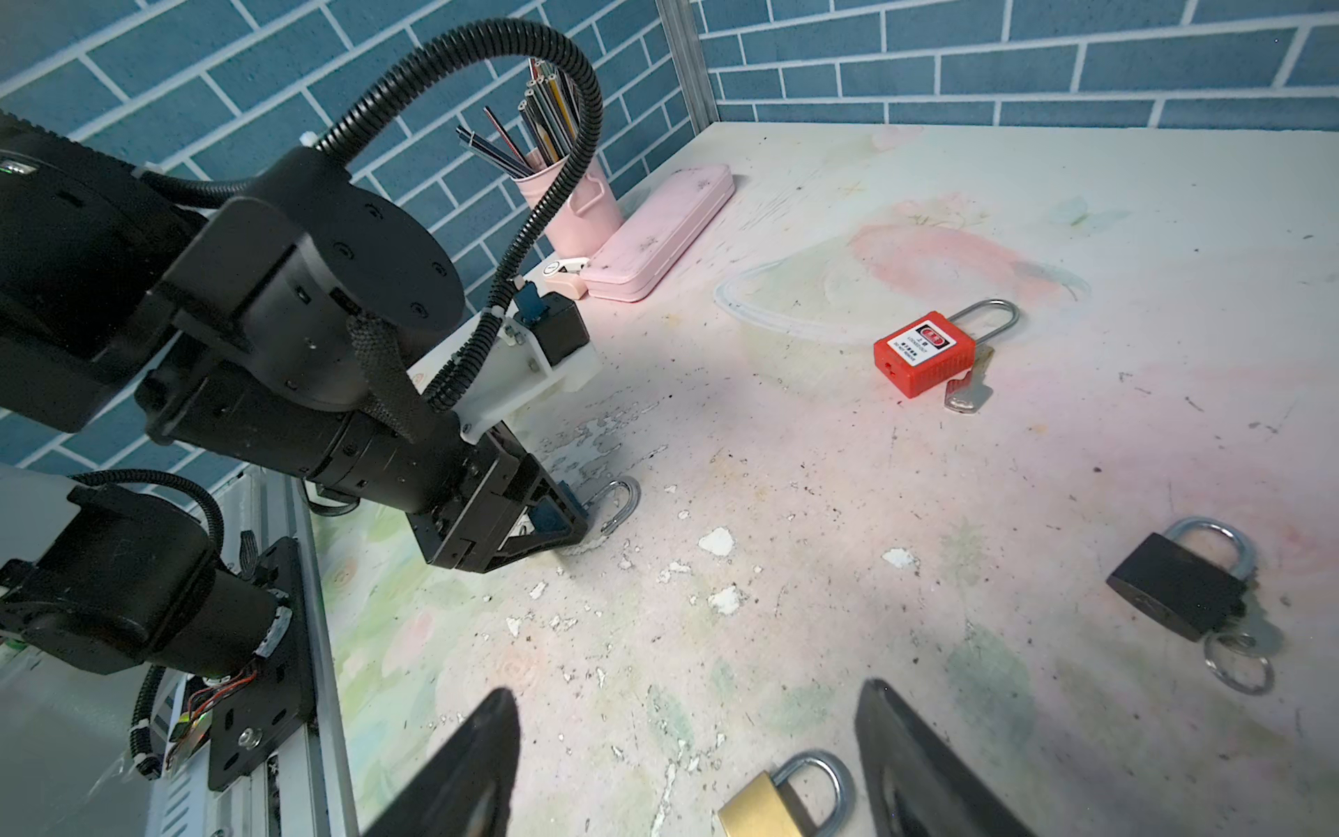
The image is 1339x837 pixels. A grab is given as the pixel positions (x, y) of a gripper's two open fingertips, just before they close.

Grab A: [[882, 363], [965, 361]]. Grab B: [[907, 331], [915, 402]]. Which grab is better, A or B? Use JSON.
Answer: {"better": "B", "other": "too_narrow"}

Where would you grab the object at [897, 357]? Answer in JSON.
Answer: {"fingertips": [[859, 375], [989, 349]]}

